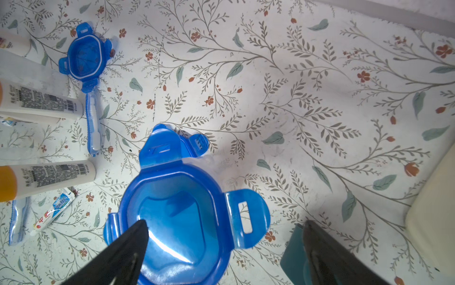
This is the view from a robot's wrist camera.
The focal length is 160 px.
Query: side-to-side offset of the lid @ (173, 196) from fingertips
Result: 3.7 cm left to line up with the lid @ (173, 196).
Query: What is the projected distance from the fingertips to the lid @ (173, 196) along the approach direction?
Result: 1.9 cm more.
